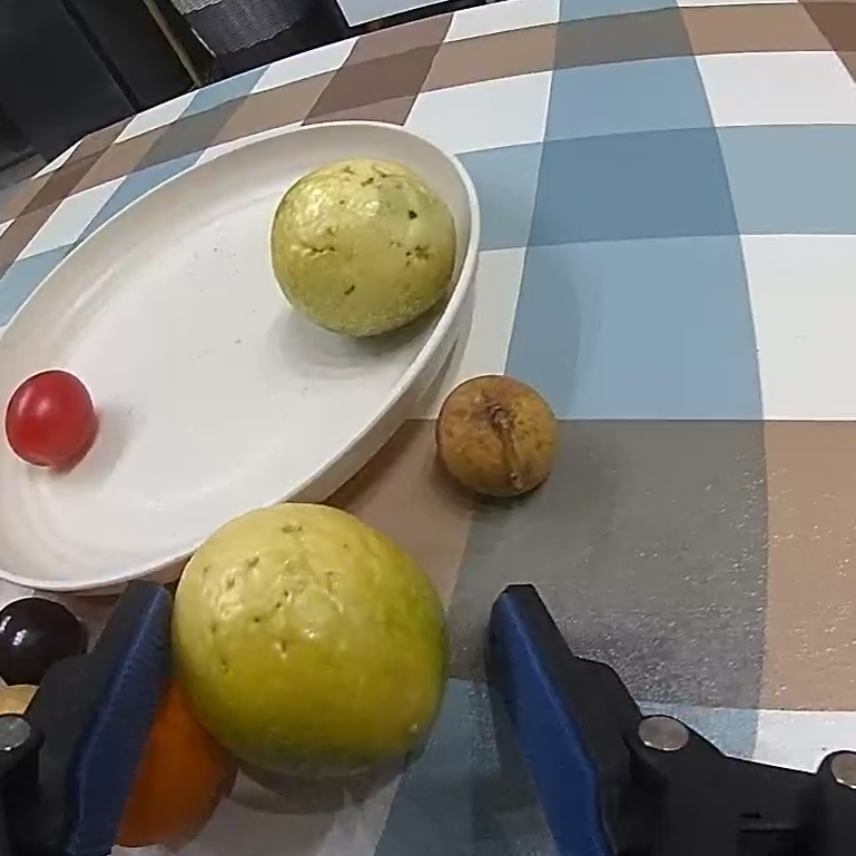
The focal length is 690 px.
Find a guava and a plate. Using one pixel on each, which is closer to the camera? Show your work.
Guava: at (310, 660), depth ≈ 8.8 cm
Plate: at (185, 489), depth ≈ 17.1 cm
Compare the depths: 8.8 < 17.1
Closer: guava
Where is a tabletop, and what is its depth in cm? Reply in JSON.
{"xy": [798, 355], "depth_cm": 11.9}
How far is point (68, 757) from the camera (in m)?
0.070
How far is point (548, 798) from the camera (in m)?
0.078
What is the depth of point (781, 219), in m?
0.141
